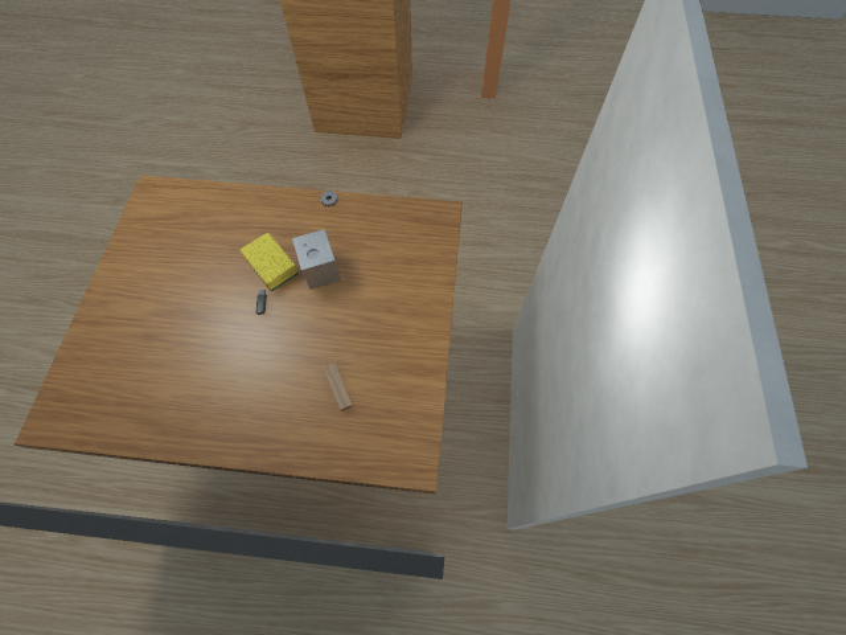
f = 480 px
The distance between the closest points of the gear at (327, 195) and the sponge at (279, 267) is 14.0 centimeters.
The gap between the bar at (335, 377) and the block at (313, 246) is 17.8 centimeters.
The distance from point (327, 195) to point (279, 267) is 22.2 centimeters.
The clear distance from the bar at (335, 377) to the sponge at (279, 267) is 21.0 centimeters.
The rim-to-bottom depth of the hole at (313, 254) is 0.6 centimeters.
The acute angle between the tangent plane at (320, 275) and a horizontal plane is 90 deg.
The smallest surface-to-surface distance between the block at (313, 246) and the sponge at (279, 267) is 1.2 centimeters.
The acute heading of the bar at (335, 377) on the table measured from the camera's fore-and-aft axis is 24 deg.
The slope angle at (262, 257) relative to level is 0 deg.
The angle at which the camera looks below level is 64 deg.
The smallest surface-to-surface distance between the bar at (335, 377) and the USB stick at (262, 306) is 17.6 centimeters.
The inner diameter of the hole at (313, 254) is 2.5 centimeters.
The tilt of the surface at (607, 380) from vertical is 0 deg.
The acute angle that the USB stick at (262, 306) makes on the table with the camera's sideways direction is 87 deg.
